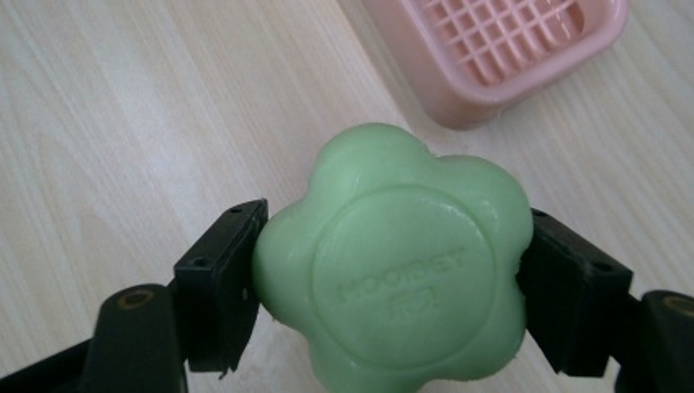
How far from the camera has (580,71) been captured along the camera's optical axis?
0.176 m

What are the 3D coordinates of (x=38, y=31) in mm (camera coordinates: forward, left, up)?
(169, 147, 78)

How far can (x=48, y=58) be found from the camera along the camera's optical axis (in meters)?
0.168

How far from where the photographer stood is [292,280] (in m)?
0.072

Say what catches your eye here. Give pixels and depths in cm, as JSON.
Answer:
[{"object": "green soap", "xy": [393, 262], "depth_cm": 6.9}]

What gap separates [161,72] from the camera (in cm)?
17.0

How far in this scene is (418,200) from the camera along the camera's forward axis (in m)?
0.069

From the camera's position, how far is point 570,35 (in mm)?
157

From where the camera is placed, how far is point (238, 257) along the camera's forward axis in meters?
0.075

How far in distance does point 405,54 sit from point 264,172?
0.084 meters

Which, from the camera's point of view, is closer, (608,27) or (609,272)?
(609,272)

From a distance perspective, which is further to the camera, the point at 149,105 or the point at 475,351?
the point at 149,105

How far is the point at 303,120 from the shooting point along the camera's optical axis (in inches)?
6.72

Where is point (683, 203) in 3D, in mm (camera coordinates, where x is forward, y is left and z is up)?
(174, -166, -4)

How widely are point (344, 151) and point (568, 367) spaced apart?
0.061 metres

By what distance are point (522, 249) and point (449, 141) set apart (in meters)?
0.103
